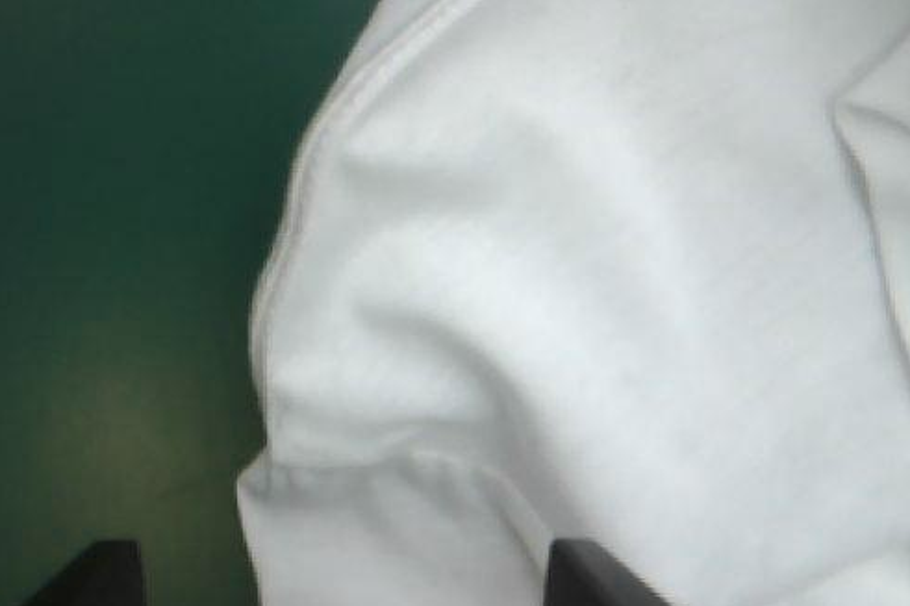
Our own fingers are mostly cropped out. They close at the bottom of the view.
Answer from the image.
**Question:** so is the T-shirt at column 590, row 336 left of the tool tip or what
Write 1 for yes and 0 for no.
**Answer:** 0

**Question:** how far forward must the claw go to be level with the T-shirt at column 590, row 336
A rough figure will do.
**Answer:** 0.05m.

